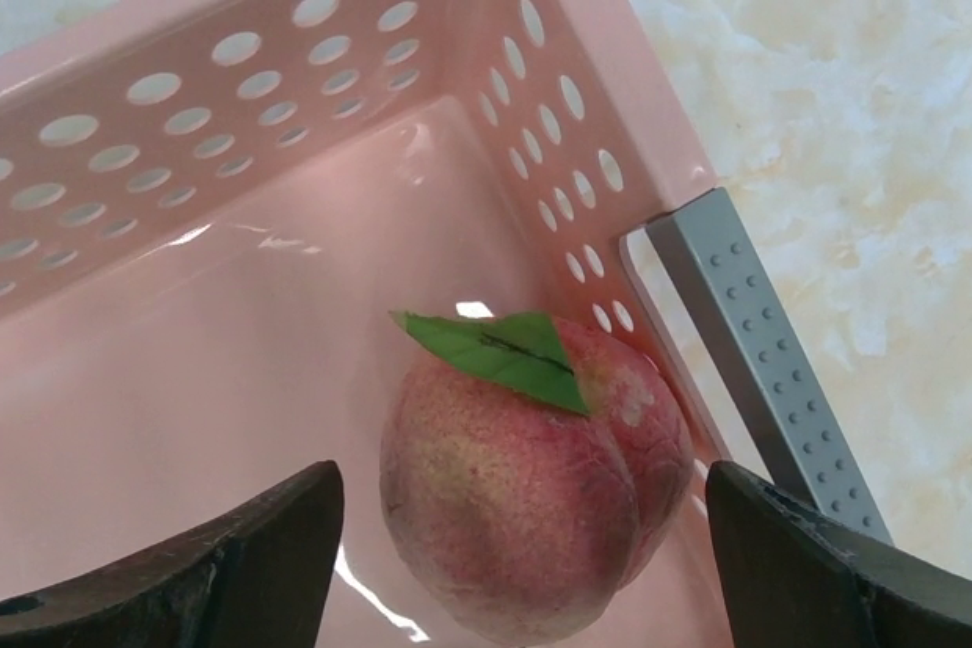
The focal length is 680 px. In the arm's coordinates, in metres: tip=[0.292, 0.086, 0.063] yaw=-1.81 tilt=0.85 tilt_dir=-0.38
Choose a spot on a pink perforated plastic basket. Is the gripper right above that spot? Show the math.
Pink perforated plastic basket: pixel (221, 176)
Spot straight below the gripper: (524, 474)
Error right in the image ≈ -0.069 m
Error up in the image ≈ 0.068 m
Image right, in the arm's axes = (cos(yaw), sin(yaw)) = (cos(-1.81), sin(-1.81)) = (-0.237, -0.972)
Image up, in the arm's axes = (-sin(yaw), cos(yaw)) = (0.972, -0.237)
Move = error right · image right + error up · image up = -0.069 · (-0.237, -0.972) + 0.068 · (0.972, -0.237) = (0.082, 0.051) m
New position = tip + move = (0.292, 0.086) + (0.082, 0.051) = (0.374, 0.137) m
Distance to move = √(0.082² + 0.051²) = 0.097 m
Lined up (within 0.02 m)? 0.097 ≥ 0.02, so no
